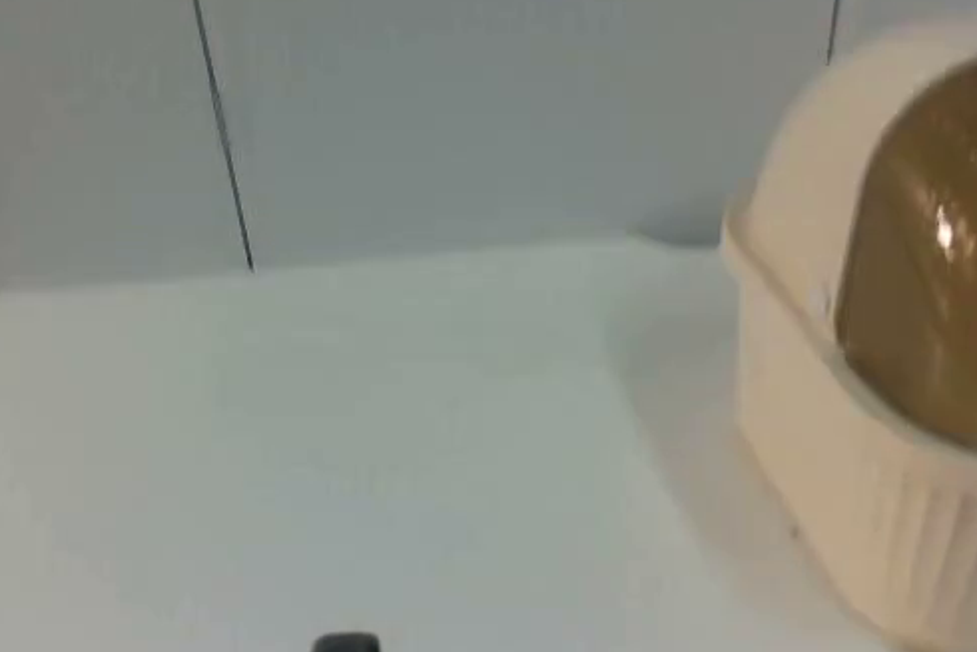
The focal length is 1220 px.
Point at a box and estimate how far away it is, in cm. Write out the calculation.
Pixel: (882, 471)
Endpoints: (882, 36), (882, 633)
Size in pixels = 633 − 36 = 597 px
True size ≈ 26.6 cm
Distance from the camera = focal length × true size / size in pixels = 1220 × 26.6 / 597 = 54.4 cm
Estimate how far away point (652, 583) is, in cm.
61.1
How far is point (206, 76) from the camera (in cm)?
78.8
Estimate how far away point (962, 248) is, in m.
0.487
